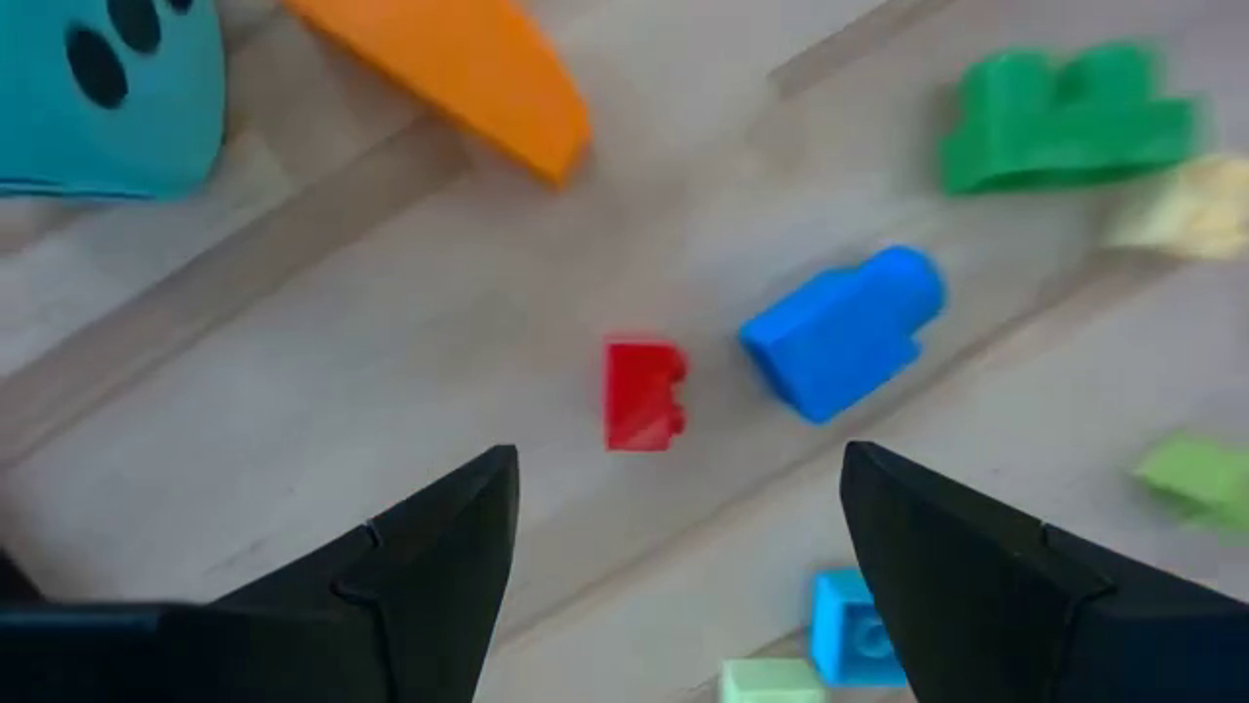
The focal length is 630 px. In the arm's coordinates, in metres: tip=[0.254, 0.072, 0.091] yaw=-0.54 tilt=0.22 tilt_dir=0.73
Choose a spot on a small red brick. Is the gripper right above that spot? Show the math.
Small red brick: pixel (641, 397)
Going straight down, the gripper lands at: (647, 385)
Error right in the picture ≈ -0.002 m
Error up in the picture ≈ -0.004 m
Picture right, in the arm's axes = (cos(yaw), sin(yaw)) = (cos(-0.54), sin(-0.54)) = (0.858, -0.514)
Picture up, in the arm's axes = (-sin(yaw), cos(yaw)) = (0.514, 0.858)
Move = error right * picture right + error up * picture up = -0.002 * (0.858, -0.514) + (-0.004) * (0.514, 0.858) = (-0.004, -0.002) m
Target = tip + move = (0.254, 0.072) + (-0.004, -0.002) = (0.250, 0.070) m
Distance to move = sqrt((-0.004)^2 + (-0.002)^2) = 0.004 m
Lined up (within 0.02 m)? 0.004 < 0.02, so yes
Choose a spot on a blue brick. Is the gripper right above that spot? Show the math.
Blue brick: pixel (842, 334)
Going straight down, the gripper lands at: (647, 385)
Error right in the picture ≈ 0.057 m
Error up in the picture ≈ 0.014 m
Picture right, in the arm's axes = (cos(yaw), sin(yaw)) = (cos(-0.54), sin(-0.54)) = (0.858, -0.514)
Picture up, in the arm's axes = (-sin(yaw), cos(yaw)) = (0.514, 0.858)
Move = error right * picture right + error up * picture up = 0.057 * (0.858, -0.514) + 0.014 * (0.514, 0.858) = (0.056, -0.017) m
Target = tip + move = (0.254, 0.072) + (0.056, -0.017) = (0.310, 0.055) m
Distance to move = sqrt(0.056^2 + (-0.017)^2) = 0.059 m
Lined up (within 0.02 m)? 0.059 >= 0.02, so no
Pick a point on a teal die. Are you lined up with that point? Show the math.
Teal die: pixel (98, 88)
Going straight down, the gripper lands at: (647, 385)
Error right in the picture ≈ -0.129 m
Error up in the picture ≈ 0.074 m
Picture right, in the arm's axes = (cos(yaw), sin(yaw)) = (cos(-0.54), sin(-0.54)) = (0.858, -0.514)
Picture up, in the arm's axes = (-sin(yaw), cos(yaw)) = (0.514, 0.858)
Move = error right * picture right + error up * picture up = -0.129 * (0.858, -0.514) + 0.074 * (0.514, 0.858) = (-0.073, 0.130) m
Target = tip + move = (0.254, 0.072) + (-0.073, 0.130) = (0.181, 0.202) m
Distance to move = sqrt((-0.073)^2 + 0.130^2) = 0.149 m
Lined up (within 0.02 m)? 0.149 >= 0.02, so no
